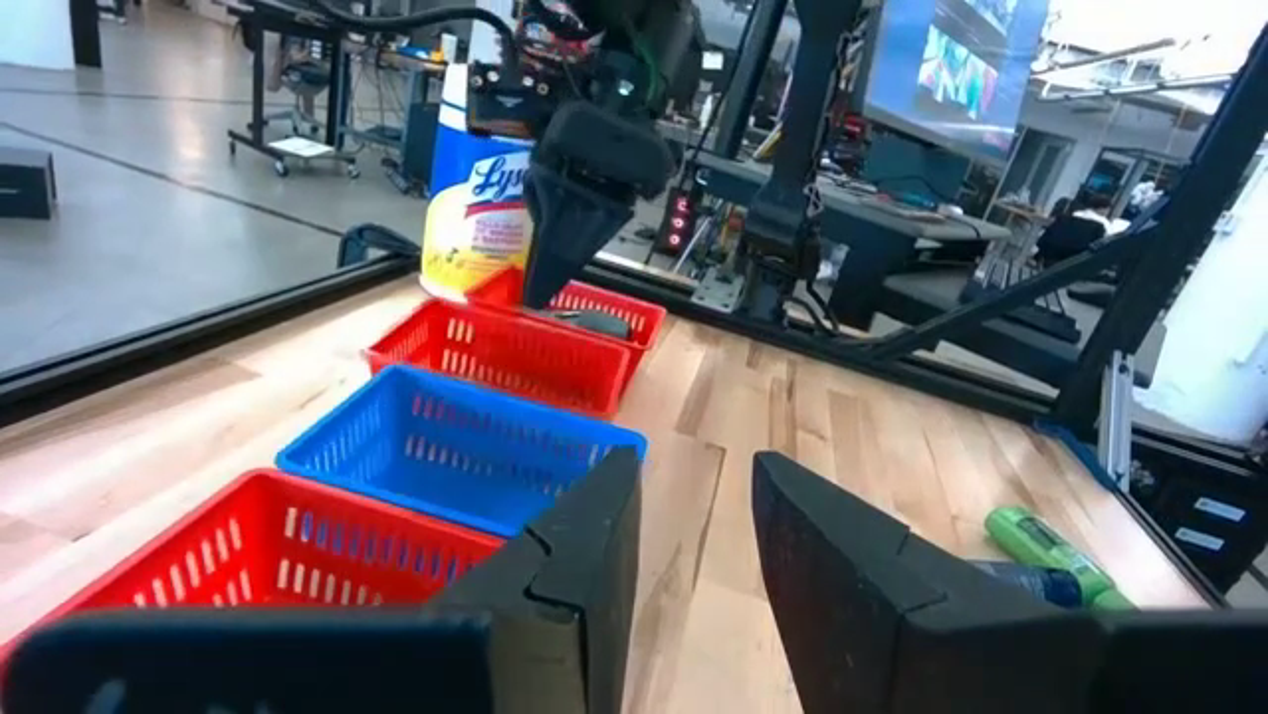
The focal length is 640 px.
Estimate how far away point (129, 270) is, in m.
2.18
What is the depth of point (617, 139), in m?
0.33
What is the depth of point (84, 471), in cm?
31.1
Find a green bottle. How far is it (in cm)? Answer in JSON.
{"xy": [1027, 538], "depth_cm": 45.6}
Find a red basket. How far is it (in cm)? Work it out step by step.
Location: (504, 350)
Edges: (391, 332), (622, 379)
Size in pixels = √((622 - 391)² + (379 - 332)²) = 236 px
Actual size ≈ 15.5 cm
Distance from the camera = focal length · actual size / size in pixels = 640 · 15.5 / 236 = 42.0 cm
